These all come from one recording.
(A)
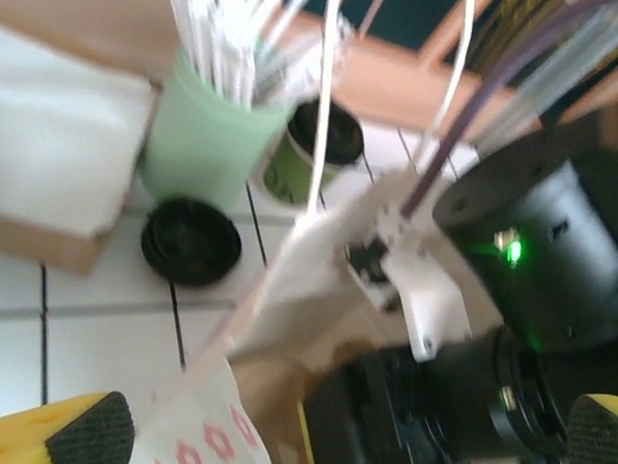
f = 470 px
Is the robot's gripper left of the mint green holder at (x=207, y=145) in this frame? no
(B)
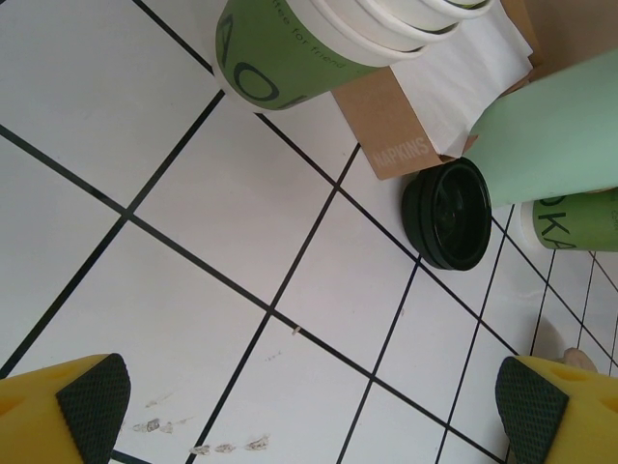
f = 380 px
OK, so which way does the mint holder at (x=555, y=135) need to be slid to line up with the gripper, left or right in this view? left
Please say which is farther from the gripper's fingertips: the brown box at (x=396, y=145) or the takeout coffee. the takeout coffee
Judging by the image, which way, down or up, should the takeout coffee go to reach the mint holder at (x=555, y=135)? up
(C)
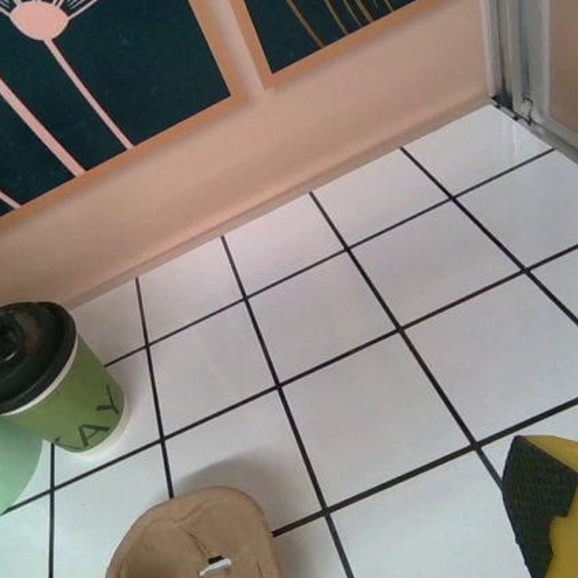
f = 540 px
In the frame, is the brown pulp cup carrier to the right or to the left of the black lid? right
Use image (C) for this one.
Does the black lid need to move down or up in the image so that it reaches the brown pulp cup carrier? down
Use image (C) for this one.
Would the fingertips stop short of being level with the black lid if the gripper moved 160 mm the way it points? yes
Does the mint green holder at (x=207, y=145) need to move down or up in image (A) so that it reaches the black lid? down
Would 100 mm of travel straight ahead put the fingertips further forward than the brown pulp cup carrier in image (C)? no
